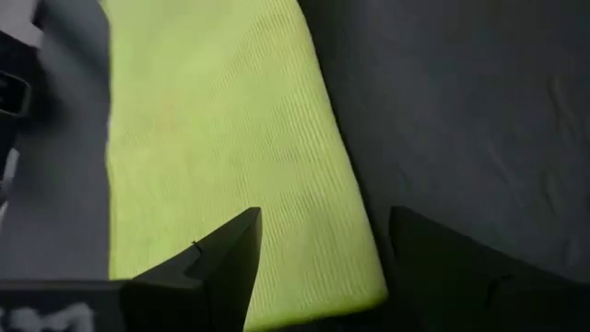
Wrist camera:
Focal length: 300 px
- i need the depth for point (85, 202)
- 0.207m
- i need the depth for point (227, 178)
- 0.155m
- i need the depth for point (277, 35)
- 0.162m
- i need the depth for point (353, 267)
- 0.117m
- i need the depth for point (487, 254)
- 0.068m
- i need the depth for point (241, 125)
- 0.160m
